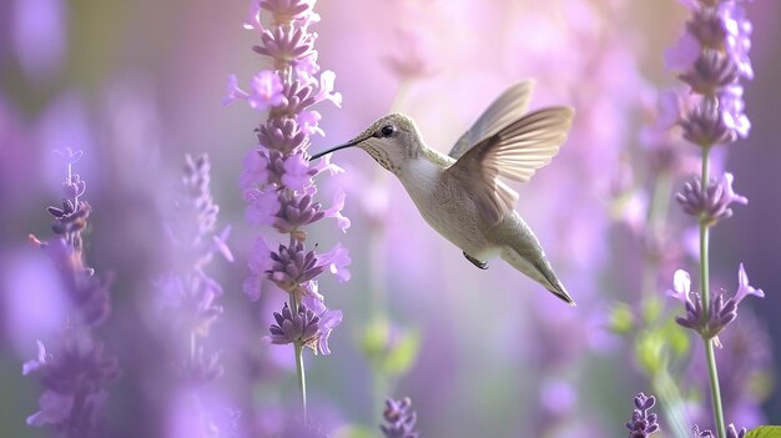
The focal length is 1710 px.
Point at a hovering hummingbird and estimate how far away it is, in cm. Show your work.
Pixel: (475, 177)
Endpoints: (378, 120), (573, 302)
Span in pixels = √((573 − 378)² + (302 − 120)²) = 267 px
Real span ≈ 7.4 cm
Distance = focal length × real span ÷ span in pixels = 1710 × 7.4 ÷ 267 = 47.4 cm
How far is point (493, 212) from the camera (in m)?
0.477
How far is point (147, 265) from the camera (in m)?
0.372
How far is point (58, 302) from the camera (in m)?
0.365
